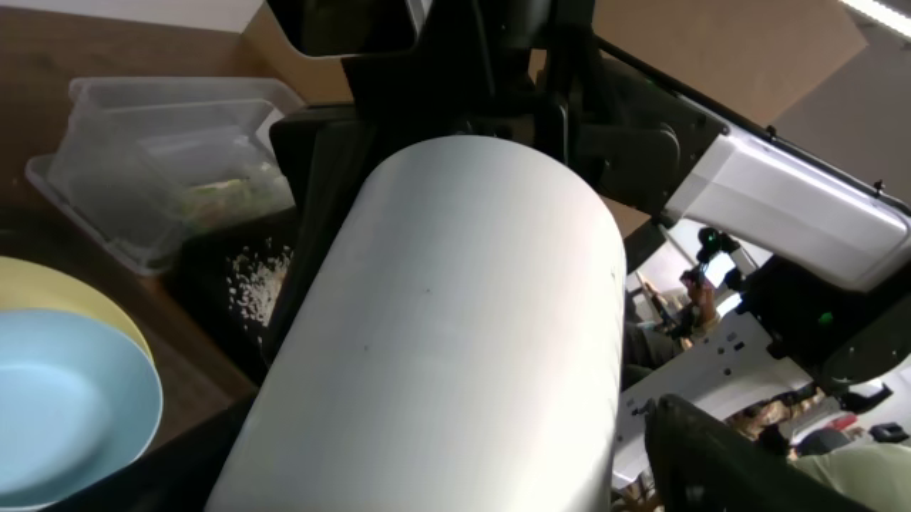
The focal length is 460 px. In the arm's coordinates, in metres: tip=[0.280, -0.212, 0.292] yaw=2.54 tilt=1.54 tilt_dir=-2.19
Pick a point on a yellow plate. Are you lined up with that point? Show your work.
Yellow plate: pixel (36, 286)
Going straight down, the gripper lands at: (454, 420)
Offset right in the image ≈ -0.153 m
Offset up in the image ≈ 0.209 m
Image right, in the arm's axes = (cos(yaw), sin(yaw)) = (cos(2.54), sin(2.54)) = (-0.824, 0.566)
Image up, in the arm's axes = (-sin(yaw), cos(yaw)) = (-0.566, -0.824)
Move = offset right × image right + offset up × image up = -0.153 × (-0.824, 0.566) + 0.209 × (-0.566, -0.824) = (0.008, -0.259) m
New position = tip + move = (0.280, -0.212) + (0.008, -0.259) = (0.288, -0.471) m
Length of the move = √(0.008² + (-0.259)²) = 0.259 m
Lined up (within 0.02 m)? 0.259 ≥ 0.02, so no
